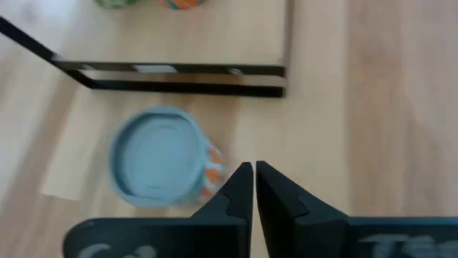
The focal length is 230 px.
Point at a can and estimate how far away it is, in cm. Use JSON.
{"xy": [166, 165], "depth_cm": 14.5}
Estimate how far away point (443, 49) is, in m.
0.199
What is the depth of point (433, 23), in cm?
20.8
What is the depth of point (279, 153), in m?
0.192
